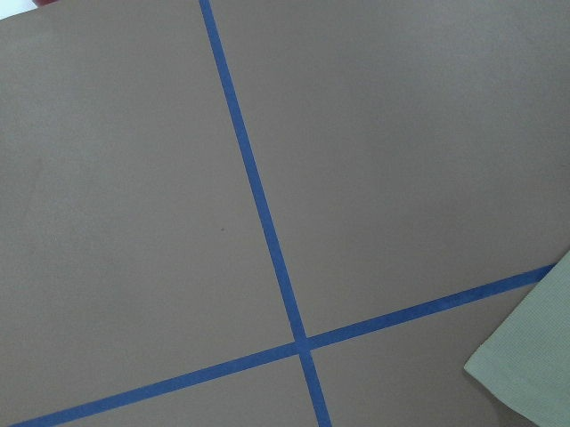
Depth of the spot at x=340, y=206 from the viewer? 0.361 metres
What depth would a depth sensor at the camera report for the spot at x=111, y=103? 0.399 metres
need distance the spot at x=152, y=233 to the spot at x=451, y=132 0.280 metres
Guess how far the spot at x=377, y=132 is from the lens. 0.372 metres
